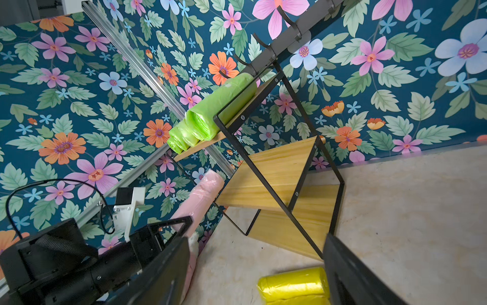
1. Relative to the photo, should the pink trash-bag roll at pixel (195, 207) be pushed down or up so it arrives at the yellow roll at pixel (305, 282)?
down
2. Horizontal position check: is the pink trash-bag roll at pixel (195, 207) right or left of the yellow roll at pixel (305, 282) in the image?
left
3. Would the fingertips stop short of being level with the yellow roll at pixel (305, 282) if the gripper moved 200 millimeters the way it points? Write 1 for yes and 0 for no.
0
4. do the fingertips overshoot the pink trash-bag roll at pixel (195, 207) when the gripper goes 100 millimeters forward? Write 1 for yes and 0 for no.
0
